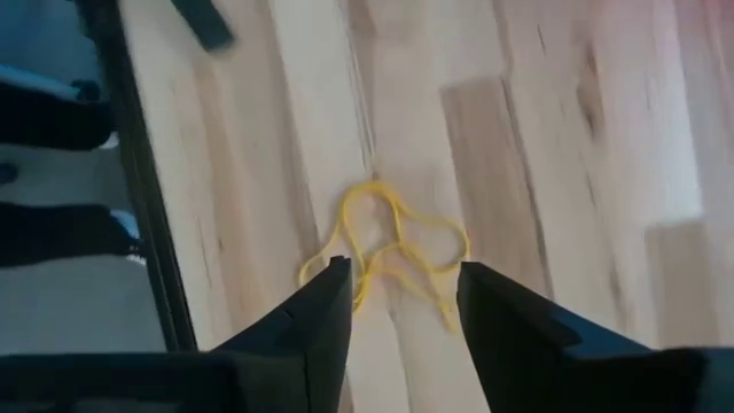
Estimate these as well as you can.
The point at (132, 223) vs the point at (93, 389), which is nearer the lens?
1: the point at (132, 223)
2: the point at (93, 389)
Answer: 2
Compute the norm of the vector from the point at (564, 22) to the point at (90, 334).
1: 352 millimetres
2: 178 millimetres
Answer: 1
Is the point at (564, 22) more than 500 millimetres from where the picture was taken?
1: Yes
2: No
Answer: 2
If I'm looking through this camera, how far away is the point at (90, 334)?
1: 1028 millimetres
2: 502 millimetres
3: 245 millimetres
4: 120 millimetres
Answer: 3
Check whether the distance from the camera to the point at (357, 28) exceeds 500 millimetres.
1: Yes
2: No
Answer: 2
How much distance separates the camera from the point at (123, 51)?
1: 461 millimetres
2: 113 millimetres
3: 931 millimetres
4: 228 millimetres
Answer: 4
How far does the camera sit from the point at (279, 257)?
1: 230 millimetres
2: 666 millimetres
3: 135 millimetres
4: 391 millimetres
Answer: 1
